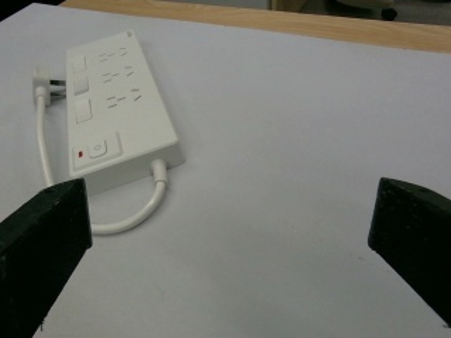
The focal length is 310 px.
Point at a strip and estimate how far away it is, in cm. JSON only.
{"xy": [114, 111], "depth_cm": 26.4}
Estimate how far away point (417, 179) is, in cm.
20.5
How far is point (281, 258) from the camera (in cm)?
18.5
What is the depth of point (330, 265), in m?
0.178
